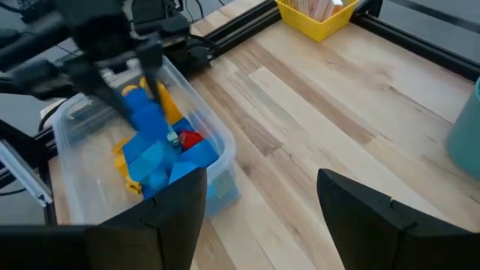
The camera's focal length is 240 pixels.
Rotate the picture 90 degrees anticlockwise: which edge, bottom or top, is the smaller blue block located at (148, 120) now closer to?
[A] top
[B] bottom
[B]

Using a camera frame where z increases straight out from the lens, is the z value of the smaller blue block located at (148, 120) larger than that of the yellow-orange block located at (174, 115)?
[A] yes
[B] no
[B]

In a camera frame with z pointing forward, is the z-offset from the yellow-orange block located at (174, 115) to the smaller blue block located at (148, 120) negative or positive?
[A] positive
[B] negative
[B]

